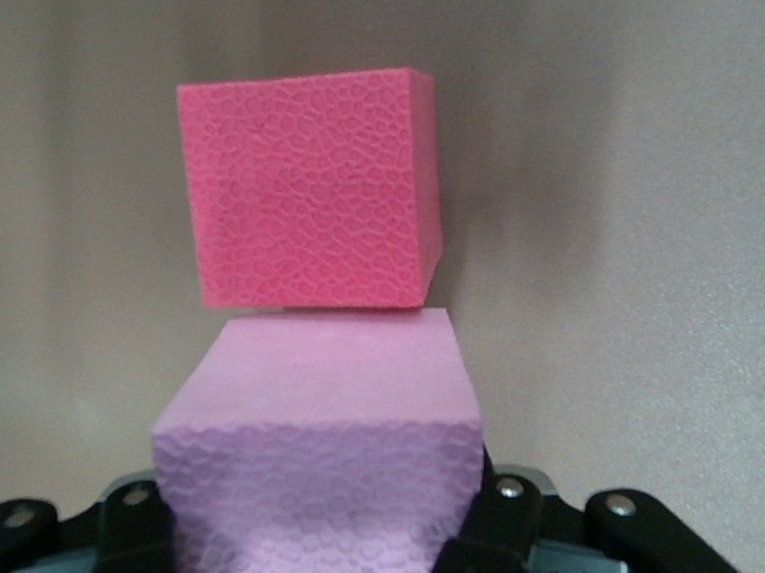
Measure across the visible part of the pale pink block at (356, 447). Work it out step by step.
Actual size ≈ 5.9 cm
Opposite edges: (154, 457), (483, 441)
Size in the image = sqrt((483 - 154)^2 + (457 - 441)^2) = 329 px
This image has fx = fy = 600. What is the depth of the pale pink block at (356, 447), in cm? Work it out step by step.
Distance from the camera = focal length * actual size / size in the image = 600 * 5.9 / 329 = 10.8 cm
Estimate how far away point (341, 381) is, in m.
0.120
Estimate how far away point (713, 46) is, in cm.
17.2
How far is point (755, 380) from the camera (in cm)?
18.0
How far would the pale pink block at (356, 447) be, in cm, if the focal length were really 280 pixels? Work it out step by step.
Distance from the camera = focal length * actual size / size in the image = 280 * 5.9 / 329 = 5.0 cm
